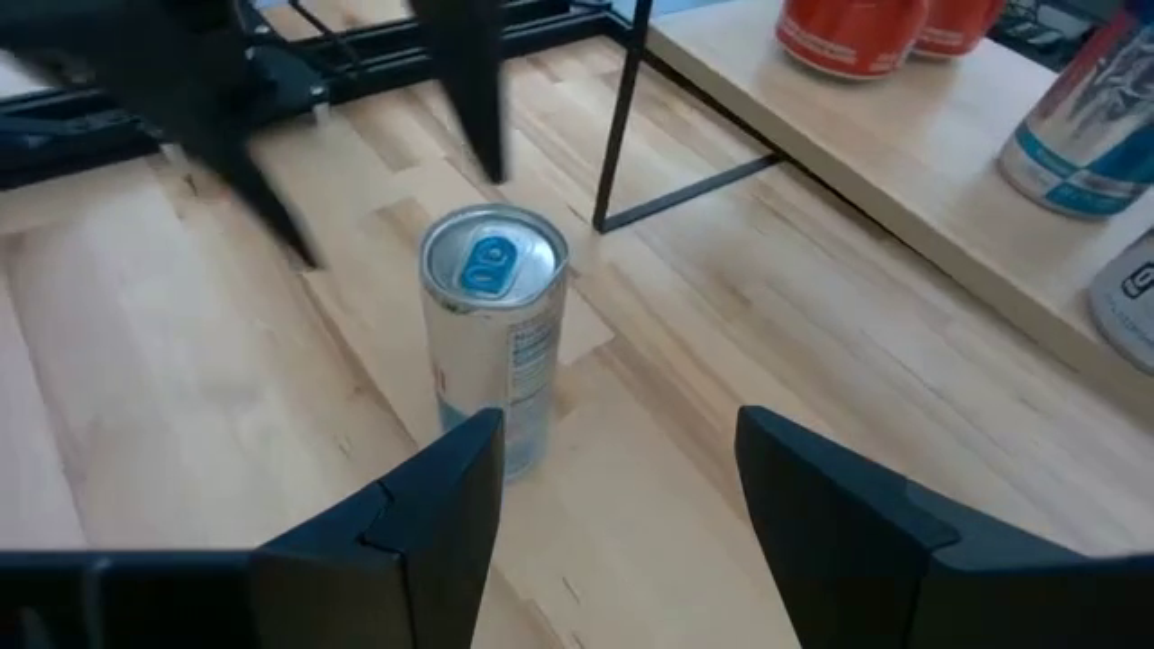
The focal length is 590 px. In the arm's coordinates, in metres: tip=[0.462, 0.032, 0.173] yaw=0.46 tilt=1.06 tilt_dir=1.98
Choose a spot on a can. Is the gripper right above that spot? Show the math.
Can: at (494, 334)
Going straight down, the gripper lands: below the picture
Error right in the picture ~ -0.032 m
Error up in the picture ~ 0.069 m
Picture right, in the arm's axes = (cos(yaw), sin(yaw)) = (cos(0.46), sin(0.46)) = (0.896, 0.444)
Picture up, in the arm's axes = (-sin(yaw), cos(yaw)) = (-0.444, 0.896)
Move = error right * picture right + error up * picture up = -0.032 * (0.896, 0.444) + 0.069 * (-0.444, 0.896) = (-0.059, 0.048) m
Goal = tip + move = (0.462, 0.032) + (-0.059, 0.048) = (0.403, 0.080) m
Distance to move = sqrt((-0.059)**2 + 0.048**2) = 0.076 m
Lined up (within 0.02 m)? 0.076 >= 0.02, so no
